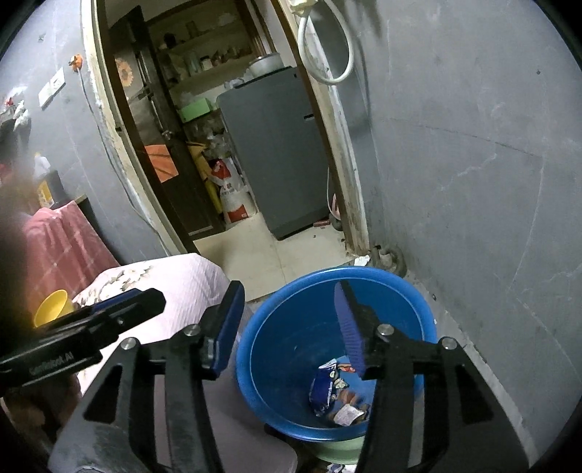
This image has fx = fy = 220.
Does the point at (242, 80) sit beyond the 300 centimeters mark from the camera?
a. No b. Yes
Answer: a.
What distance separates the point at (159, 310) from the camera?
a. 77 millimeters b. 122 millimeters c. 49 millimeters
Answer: b.
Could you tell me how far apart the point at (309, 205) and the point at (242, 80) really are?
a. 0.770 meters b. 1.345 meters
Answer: b.
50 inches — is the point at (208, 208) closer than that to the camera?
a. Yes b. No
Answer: b.
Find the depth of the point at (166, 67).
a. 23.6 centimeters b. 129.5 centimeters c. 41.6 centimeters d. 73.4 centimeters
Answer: b.
